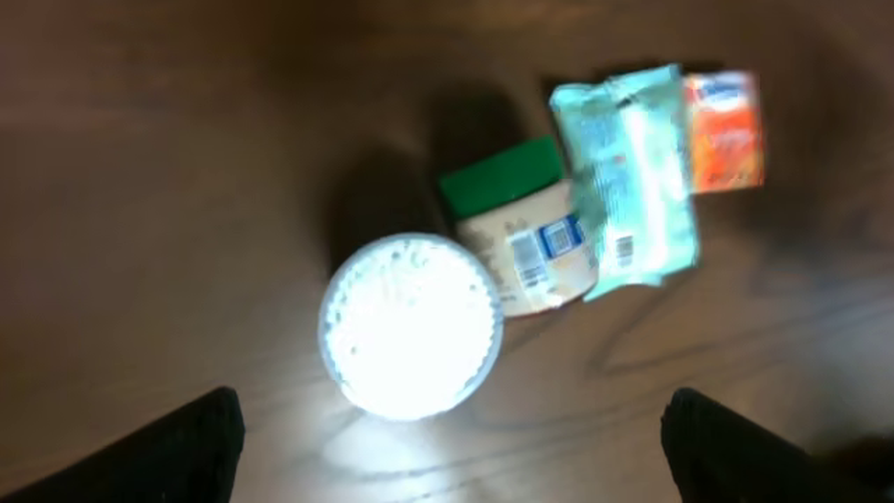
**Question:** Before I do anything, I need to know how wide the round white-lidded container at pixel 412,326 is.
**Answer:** Side to side, the width of the round white-lidded container at pixel 412,326 is about 76mm.

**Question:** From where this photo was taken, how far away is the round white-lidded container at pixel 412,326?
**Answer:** The round white-lidded container at pixel 412,326 sits 188mm from the camera.

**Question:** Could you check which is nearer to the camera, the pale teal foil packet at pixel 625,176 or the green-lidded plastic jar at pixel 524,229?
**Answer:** Measured from the camera, the closer of the pale teal foil packet at pixel 625,176 and the green-lidded plastic jar at pixel 524,229 is the green-lidded plastic jar.

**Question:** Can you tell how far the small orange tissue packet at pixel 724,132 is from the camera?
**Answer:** The distance between the lens and the small orange tissue packet at pixel 724,132 is 276mm.

